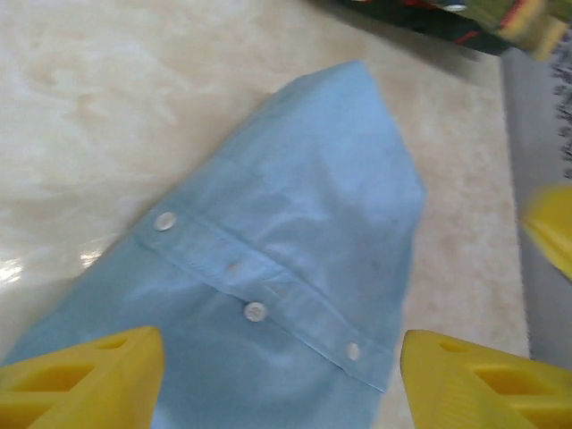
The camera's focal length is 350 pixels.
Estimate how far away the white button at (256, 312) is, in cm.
20.7
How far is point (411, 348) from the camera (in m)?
0.088
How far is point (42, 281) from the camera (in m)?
0.185
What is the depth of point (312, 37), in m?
0.302
